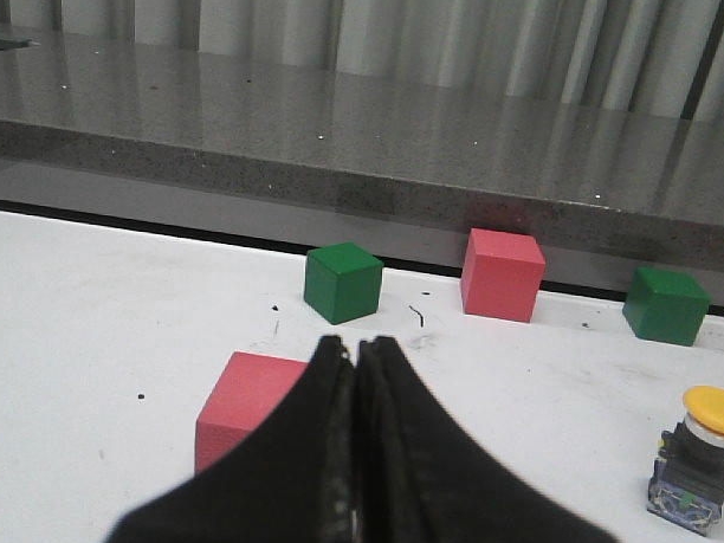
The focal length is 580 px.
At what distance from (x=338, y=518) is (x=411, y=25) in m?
1.168

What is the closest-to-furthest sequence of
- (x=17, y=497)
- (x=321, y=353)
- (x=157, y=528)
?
(x=157, y=528) → (x=321, y=353) → (x=17, y=497)

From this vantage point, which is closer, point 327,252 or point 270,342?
point 270,342

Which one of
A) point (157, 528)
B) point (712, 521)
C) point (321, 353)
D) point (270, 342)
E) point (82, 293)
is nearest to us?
point (157, 528)

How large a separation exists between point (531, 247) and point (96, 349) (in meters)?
0.362

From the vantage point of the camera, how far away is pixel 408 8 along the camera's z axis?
3.617 feet

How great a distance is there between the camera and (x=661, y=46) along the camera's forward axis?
106.5 centimetres

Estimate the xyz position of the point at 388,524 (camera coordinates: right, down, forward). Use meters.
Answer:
(0.003, 0.032, 0.075)

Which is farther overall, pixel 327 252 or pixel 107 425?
pixel 327 252

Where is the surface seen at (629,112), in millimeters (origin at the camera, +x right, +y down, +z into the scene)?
(506, -300, 1090)

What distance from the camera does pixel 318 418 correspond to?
0.281 ft

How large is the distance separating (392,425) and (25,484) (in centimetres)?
29.6

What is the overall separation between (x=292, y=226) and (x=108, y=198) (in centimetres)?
18.9

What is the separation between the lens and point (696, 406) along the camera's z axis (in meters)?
0.315

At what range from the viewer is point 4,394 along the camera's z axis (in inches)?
14.31

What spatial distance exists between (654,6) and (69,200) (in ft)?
3.317

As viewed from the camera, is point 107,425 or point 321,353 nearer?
point 321,353

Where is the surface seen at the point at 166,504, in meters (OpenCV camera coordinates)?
(-0.021, 0.025, 0.063)

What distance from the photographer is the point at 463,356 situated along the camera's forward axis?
460mm

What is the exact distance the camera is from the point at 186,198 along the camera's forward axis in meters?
0.579

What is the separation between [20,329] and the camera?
424 millimetres

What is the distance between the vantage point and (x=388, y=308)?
0.513 m

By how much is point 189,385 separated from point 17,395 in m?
0.101
